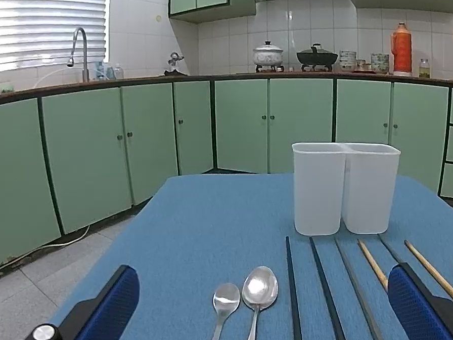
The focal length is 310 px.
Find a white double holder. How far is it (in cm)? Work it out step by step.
Location: (340, 181)
Endpoints: (293, 189), (394, 189)
Apparent size = 394 - 293 = 101 px
True size ~ 14.2 cm
Depth = focal length * true size / apparent size = 310 * 14.2 / 101 = 43.6 cm
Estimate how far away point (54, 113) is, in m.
1.172
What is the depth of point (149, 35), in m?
2.230
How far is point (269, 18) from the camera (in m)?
2.420
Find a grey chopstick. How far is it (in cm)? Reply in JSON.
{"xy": [363, 302], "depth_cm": 28.5}
